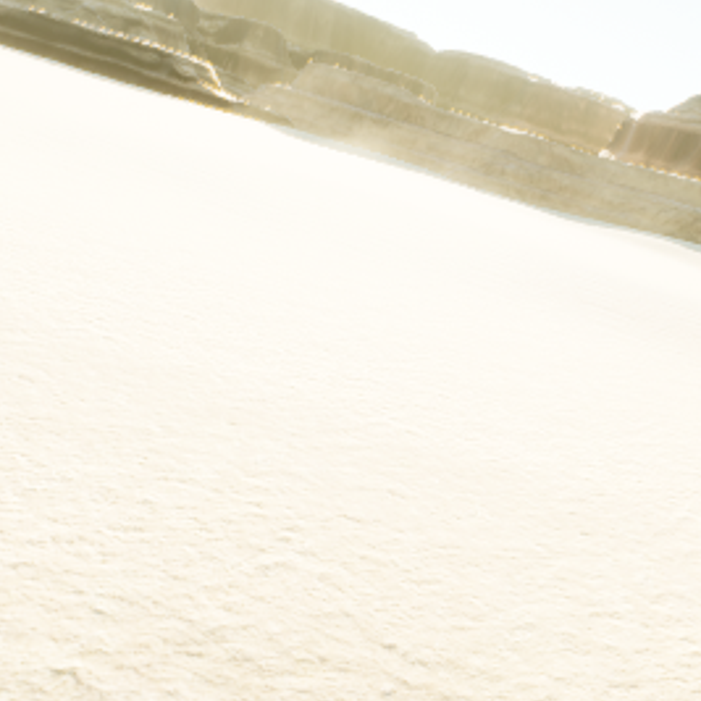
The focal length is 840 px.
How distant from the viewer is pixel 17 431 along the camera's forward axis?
7.56 meters

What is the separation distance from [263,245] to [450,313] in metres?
4.80

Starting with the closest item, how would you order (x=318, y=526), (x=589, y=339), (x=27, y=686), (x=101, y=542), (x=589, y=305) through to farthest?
(x=27, y=686) < (x=101, y=542) < (x=318, y=526) < (x=589, y=339) < (x=589, y=305)

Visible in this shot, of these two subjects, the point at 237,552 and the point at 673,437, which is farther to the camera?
the point at 673,437

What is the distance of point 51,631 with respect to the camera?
205 inches

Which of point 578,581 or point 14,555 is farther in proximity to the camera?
point 578,581

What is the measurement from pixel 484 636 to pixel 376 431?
12.4ft

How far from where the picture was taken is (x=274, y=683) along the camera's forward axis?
5.12 meters

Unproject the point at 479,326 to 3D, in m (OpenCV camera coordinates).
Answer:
(2.75, -0.51, 17.13)

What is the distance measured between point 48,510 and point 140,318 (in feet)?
17.7

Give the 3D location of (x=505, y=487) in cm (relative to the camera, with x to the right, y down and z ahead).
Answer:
(171, 145, 891)

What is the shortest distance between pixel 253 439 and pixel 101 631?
340 centimetres

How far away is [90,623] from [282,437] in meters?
3.64

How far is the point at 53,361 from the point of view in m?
9.35

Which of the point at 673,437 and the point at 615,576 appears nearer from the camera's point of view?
the point at 615,576

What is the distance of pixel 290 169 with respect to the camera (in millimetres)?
45384

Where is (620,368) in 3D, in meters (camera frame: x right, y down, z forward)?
(5.68, 0.38, 16.78)

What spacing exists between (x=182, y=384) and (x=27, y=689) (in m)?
5.05

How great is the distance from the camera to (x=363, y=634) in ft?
19.0

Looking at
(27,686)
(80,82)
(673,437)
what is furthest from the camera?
(80,82)

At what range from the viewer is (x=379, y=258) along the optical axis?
74.3 feet

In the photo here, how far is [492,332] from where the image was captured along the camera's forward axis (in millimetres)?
16959

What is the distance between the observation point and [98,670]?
4955 millimetres
